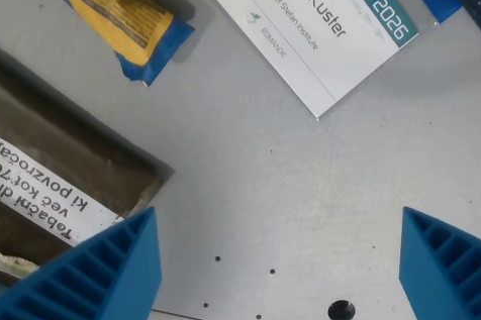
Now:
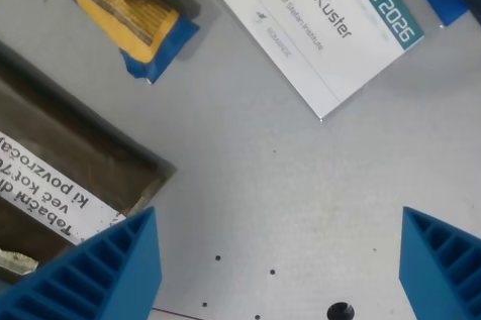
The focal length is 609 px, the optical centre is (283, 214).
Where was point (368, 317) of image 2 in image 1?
[369, 314]
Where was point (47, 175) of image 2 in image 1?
[47, 179]
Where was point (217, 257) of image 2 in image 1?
[217, 258]
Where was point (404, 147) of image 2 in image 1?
[401, 145]
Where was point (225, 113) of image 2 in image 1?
[222, 114]
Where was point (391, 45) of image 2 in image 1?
[386, 43]
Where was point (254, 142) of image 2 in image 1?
[251, 143]
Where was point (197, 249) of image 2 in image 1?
[197, 250]
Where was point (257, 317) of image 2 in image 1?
[258, 317]
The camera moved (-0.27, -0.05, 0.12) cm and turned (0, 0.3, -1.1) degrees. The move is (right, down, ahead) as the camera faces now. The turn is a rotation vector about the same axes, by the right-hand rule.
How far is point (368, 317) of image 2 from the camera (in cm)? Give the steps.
Match in image 1: (369, 314)
Lens distortion: small
Corrected for the turn = (369, 314) rotated by (0, -0.3, 1.1) degrees = (364, 316)
Parallax in x = 364 - 368 = -4 px, too small to triangulate
Depth by eye ~ 40.5 cm
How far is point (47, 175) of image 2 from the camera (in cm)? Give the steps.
Match in image 1: (47, 179)
Lens distortion: small
Corrected for the turn = (47, 179) rotated by (0, -0.3, 1.1) degrees = (44, 174)
Parallax in x = 44 - 47 = -3 px, too small to triangulate
Depth by eye ~ 35.6 cm
